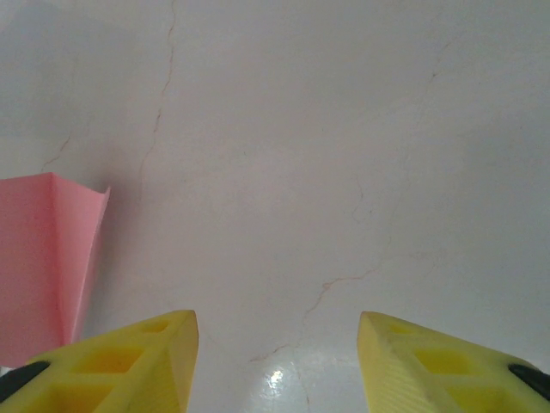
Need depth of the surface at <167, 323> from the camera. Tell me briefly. Depth: 8.2 centimetres.
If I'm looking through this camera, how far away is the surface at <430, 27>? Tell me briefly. Approximately 14.5 centimetres.
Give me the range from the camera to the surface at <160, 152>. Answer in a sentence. The depth is 24.7 centimetres.
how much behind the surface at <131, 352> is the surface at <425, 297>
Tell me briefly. Estimated 8.9 centimetres.
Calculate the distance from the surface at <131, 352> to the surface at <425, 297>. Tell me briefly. Looks like 13.7 centimetres.
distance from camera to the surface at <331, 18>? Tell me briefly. Looks like 16.7 centimetres.
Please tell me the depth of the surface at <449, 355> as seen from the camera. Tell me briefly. Roughly 7.1 centimetres.
